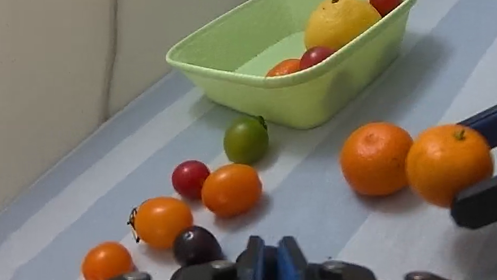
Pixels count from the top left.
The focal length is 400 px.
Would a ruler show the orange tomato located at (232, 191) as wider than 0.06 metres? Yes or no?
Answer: No
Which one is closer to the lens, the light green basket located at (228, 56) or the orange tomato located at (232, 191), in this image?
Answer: orange tomato
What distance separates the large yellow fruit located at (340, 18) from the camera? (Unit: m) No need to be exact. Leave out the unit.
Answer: 0.28
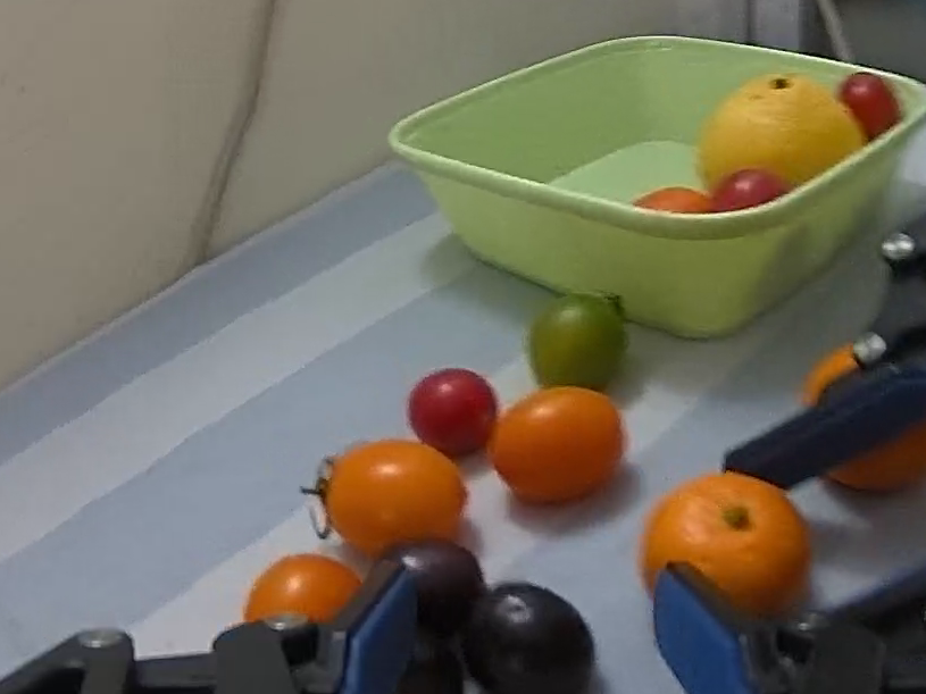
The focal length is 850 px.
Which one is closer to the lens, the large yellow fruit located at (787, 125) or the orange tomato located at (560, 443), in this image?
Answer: orange tomato
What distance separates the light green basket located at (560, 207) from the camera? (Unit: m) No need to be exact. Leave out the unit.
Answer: 0.26
